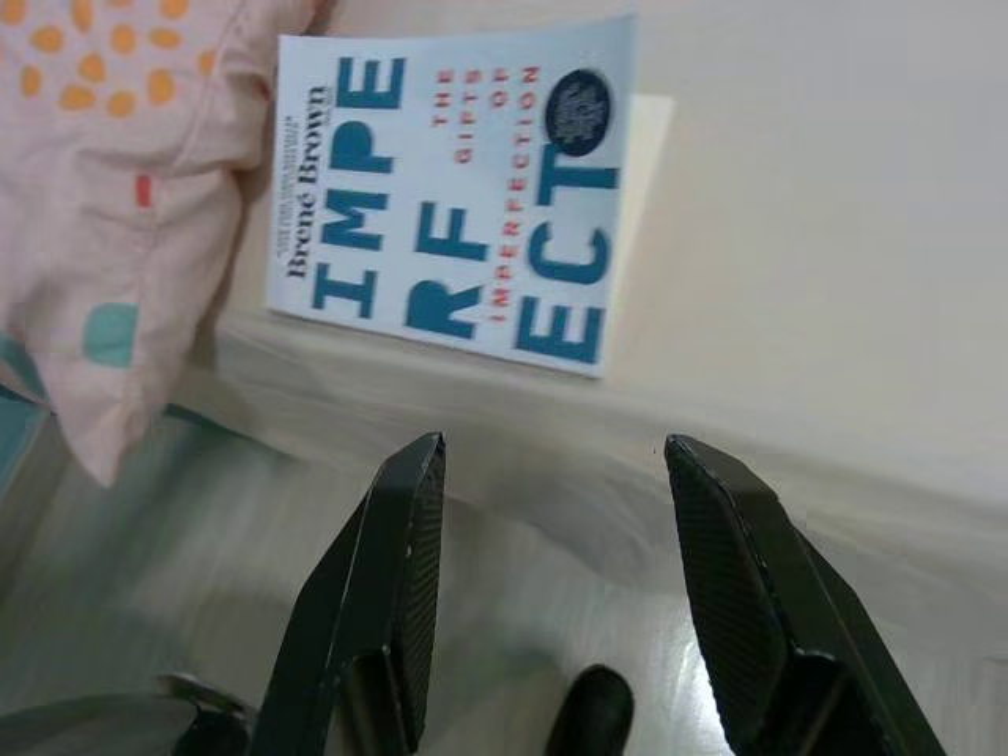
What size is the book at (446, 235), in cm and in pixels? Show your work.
Real size ≈ 15.2 cm
Endpoints: (440, 344), (458, 36)
Size in the image = √((458 − 440)² + (344 − 36)²) = 309 px
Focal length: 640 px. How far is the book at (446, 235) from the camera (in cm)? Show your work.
Distance from the camera = focal length × real size / size in the image = 640 × 15.2 / 309 = 31.5 cm
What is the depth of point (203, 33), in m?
0.340
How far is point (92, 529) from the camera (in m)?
0.876
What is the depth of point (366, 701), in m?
0.070
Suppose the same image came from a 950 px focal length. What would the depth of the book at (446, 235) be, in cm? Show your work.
Distance from the camera = focal length × real size / size in the image = 950 × 15.2 / 309 = 46.7 cm
